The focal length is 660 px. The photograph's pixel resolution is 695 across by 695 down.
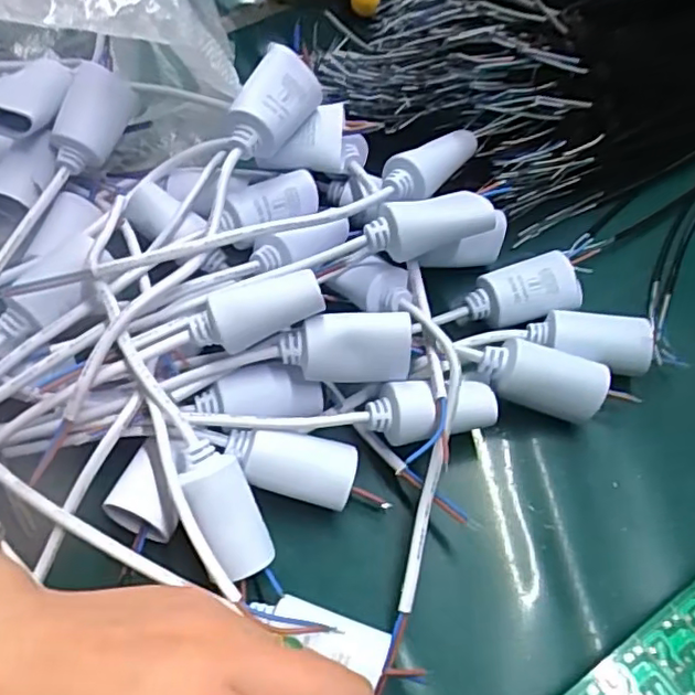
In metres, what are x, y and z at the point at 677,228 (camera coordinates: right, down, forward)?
(0.170, -0.061, 0.342)

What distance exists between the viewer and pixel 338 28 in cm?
35.5

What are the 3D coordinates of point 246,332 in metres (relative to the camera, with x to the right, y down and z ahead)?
(-0.039, -0.006, 0.260)

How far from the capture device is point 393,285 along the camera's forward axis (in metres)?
0.288

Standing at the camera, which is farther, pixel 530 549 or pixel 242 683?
pixel 530 549

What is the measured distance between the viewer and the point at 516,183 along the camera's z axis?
324 millimetres

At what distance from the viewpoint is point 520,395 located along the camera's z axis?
0.278 meters

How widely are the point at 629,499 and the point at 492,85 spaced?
0.644ft

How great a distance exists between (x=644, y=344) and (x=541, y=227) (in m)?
0.090

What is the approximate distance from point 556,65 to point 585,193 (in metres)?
0.070

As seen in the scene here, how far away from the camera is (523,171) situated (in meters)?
0.320

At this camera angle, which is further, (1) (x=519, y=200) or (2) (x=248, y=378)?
(1) (x=519, y=200)

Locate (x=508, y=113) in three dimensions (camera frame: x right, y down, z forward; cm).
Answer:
(7.6, -11.2, 31.7)

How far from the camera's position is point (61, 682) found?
0.596 feet

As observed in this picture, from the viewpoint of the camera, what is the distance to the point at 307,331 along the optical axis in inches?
10.19

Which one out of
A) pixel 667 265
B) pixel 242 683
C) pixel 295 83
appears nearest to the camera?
pixel 242 683

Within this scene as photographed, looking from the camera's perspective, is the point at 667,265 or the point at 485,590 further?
the point at 667,265

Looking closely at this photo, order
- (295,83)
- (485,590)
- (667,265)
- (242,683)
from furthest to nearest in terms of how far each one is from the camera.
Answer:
(667,265) > (295,83) > (485,590) > (242,683)

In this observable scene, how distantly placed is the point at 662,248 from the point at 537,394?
12.3cm

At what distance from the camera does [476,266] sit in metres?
0.327

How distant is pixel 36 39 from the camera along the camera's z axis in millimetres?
413

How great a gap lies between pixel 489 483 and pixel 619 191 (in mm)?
175

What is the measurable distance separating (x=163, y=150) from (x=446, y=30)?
154 mm
